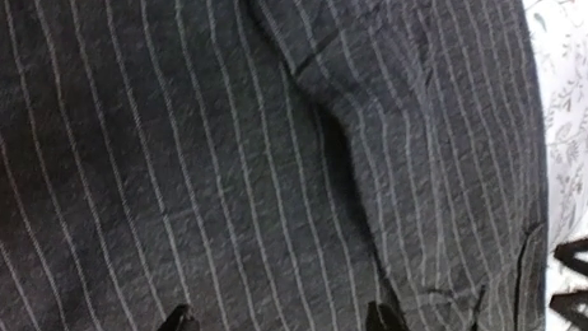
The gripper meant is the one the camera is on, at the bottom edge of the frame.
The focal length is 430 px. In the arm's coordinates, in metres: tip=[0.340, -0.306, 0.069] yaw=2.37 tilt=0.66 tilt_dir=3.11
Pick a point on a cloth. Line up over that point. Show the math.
Cloth: pixel (206, 61)
Where the gripper would land: (196, 246)
Gap right in the image ≈ 0.005 m
Gap up in the image ≈ 0.066 m
Image right, in the arm's axes = (cos(yaw), sin(yaw)) = (cos(2.37), sin(2.37)) = (-0.717, 0.697)
Image up, in the arm's axes = (-sin(yaw), cos(yaw)) = (-0.697, -0.717)
Move = gap right × image right + gap up × image up = 0.005 × (-0.717, 0.697) + 0.066 × (-0.697, -0.717) = (-0.050, -0.044) m
Goal = tip + move = (0.340, -0.306) + (-0.050, -0.044) = (0.290, -0.350) m
Length of the move = √((-0.050)² + (-0.044)²) = 0.067 m
Lined up before moving (within 0.02 m)? 0.067 ≥ 0.02, so no
